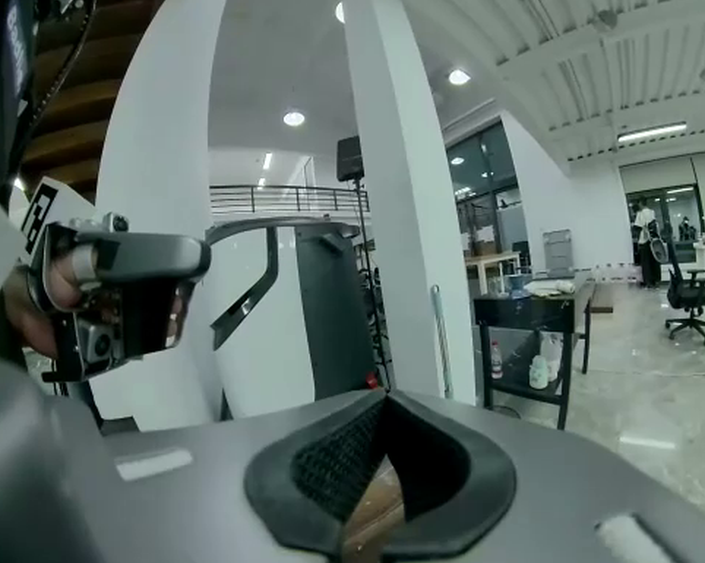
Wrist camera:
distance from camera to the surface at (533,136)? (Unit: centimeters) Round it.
approx. 211cm
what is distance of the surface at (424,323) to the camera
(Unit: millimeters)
approx. 636mm
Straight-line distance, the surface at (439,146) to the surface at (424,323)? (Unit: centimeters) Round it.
approx. 61cm
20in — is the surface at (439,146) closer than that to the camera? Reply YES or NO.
NO
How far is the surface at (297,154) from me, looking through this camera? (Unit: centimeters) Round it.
approx. 649cm
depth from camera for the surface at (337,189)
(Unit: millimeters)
approx. 6611mm
